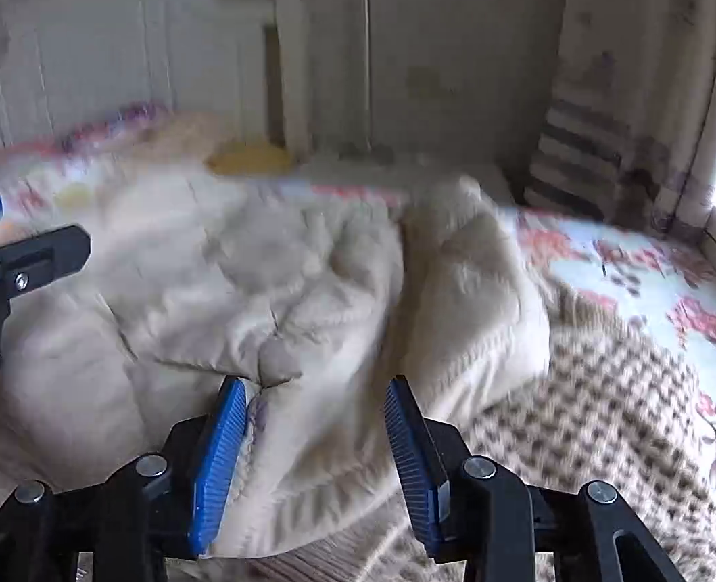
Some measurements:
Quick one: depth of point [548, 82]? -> Approximately 0.940 meters.
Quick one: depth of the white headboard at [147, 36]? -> Approximately 0.986 meters.
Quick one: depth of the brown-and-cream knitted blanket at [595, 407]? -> Approximately 0.194 meters.
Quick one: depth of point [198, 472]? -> Approximately 0.073 meters.
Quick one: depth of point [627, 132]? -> Approximately 0.577 meters.
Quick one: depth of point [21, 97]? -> Approximately 1.146 meters.
